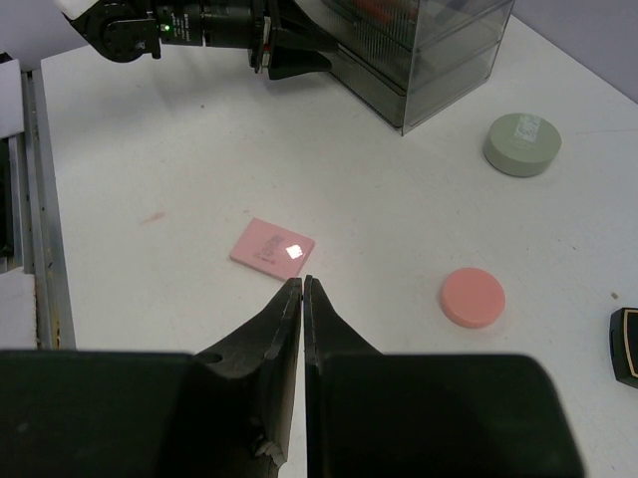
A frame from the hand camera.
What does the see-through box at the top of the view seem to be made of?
Clear plastic or acrylic

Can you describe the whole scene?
A pale tabletop is seen from above, with dark gripper fingers at the bottom edge. Spread over it are a flat pink rectangular item, a round pink item, a round grey-green item and a black object at the right edge. A clear box stands at the top, beside part of another robotic arm.

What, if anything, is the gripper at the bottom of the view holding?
The gripper at the bottom isn't holding anything.

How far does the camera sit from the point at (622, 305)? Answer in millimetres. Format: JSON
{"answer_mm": 354}

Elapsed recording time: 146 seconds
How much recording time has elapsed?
The elapsed recording time is 146 seconds.

